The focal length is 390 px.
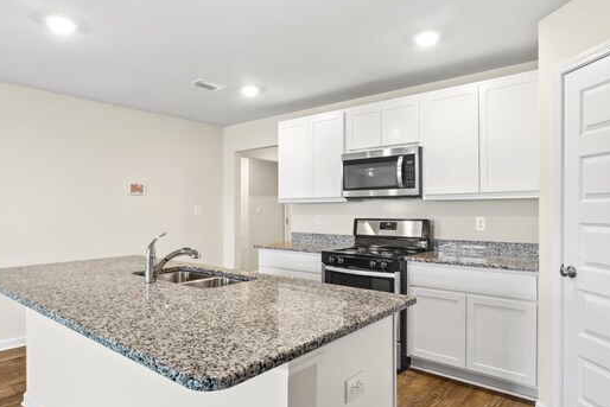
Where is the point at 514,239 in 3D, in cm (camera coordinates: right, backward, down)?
(159, -304, 28)

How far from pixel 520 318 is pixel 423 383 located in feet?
2.62

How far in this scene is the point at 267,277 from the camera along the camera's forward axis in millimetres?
2015

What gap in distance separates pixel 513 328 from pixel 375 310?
5.32 feet

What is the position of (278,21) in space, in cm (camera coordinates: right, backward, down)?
(-16, -235, -106)

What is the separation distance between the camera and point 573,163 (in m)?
2.08

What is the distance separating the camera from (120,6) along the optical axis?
2.15 metres

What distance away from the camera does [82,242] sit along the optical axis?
379 cm

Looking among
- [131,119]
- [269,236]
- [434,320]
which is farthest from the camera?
[269,236]

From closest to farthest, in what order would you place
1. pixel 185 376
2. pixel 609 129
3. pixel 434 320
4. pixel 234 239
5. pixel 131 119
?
pixel 185 376
pixel 609 129
pixel 434 320
pixel 131 119
pixel 234 239

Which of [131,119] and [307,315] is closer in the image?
[307,315]

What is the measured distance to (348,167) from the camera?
356 cm

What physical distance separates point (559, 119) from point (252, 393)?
2.09m

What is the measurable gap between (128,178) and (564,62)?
152 inches

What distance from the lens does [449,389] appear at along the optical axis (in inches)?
104

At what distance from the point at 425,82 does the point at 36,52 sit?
9.79 feet

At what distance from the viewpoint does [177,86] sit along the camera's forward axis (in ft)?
11.5

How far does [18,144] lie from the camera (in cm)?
341

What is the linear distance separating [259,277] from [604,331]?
1685 mm

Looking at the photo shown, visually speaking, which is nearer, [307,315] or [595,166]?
[307,315]

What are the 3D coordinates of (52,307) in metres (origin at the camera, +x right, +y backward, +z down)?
(-0.89, -1.35, 0.37)

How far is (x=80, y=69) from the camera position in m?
3.05

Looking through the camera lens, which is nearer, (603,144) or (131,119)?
(603,144)
